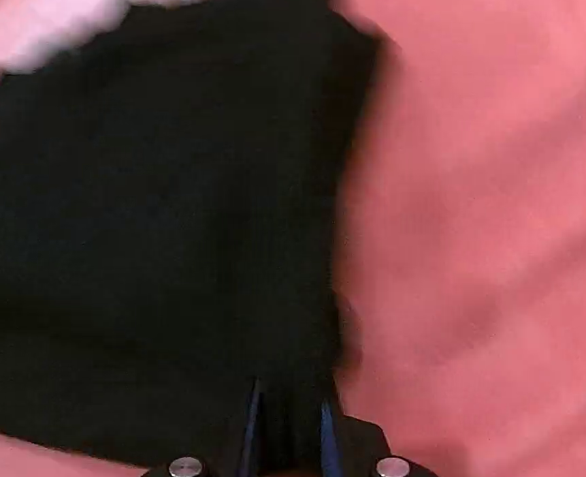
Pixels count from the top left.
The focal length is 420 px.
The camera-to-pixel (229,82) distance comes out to 21.6 centimeters.
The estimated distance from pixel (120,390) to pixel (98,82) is 19.6 centimeters.
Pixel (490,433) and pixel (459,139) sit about 13.0 centimeters from each other.
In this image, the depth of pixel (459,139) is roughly 18.3 centimeters.
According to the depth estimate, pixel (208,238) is 17.5 centimeters from the camera.
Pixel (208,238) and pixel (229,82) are 9.4 centimeters apart.
